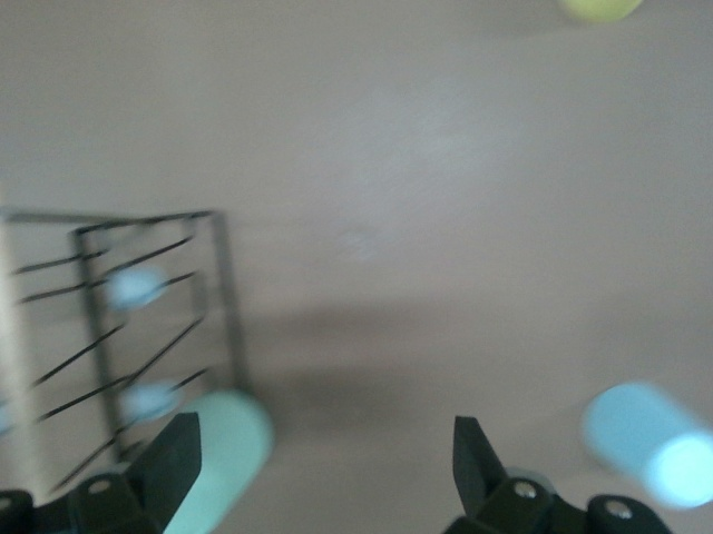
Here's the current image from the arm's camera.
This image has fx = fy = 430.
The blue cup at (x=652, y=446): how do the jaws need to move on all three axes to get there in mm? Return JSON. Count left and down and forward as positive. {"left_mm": -231, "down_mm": 91, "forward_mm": 144}
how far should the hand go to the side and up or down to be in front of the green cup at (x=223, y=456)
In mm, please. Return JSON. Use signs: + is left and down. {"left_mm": 89, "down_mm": 97}
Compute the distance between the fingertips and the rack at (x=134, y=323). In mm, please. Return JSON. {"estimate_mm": 301}
